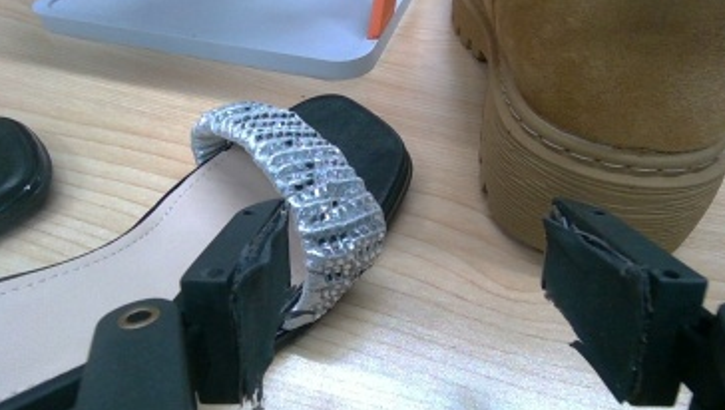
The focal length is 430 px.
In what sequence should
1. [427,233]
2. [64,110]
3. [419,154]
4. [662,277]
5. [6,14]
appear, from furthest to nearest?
[6,14]
[64,110]
[419,154]
[427,233]
[662,277]

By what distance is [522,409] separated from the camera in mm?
132

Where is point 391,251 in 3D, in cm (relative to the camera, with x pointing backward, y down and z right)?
(-17.2, 1.9, 1.2)

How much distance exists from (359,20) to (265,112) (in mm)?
154

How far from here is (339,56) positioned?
9.84 inches

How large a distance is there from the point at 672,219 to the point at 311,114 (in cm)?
14.7

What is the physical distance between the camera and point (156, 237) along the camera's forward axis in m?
0.158

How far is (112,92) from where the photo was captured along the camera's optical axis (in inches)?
9.76

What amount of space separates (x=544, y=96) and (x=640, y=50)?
3.0 centimetres

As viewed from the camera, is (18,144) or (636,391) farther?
(18,144)

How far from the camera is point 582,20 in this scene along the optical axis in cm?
12.4

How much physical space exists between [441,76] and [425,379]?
0.177 m

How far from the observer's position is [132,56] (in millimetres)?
274

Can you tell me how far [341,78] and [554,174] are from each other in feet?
0.484

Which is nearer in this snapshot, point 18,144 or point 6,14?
point 18,144

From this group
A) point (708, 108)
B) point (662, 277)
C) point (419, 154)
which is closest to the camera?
point (662, 277)

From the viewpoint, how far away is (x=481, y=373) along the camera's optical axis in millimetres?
139

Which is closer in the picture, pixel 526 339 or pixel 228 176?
pixel 526 339

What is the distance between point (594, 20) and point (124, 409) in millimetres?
141

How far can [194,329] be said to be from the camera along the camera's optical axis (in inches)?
2.68

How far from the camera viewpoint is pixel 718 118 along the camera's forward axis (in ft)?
0.416

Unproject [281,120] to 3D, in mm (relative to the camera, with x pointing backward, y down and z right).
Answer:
(-157, -31, -29)

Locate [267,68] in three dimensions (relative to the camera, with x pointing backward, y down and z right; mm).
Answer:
(-261, -82, -56)
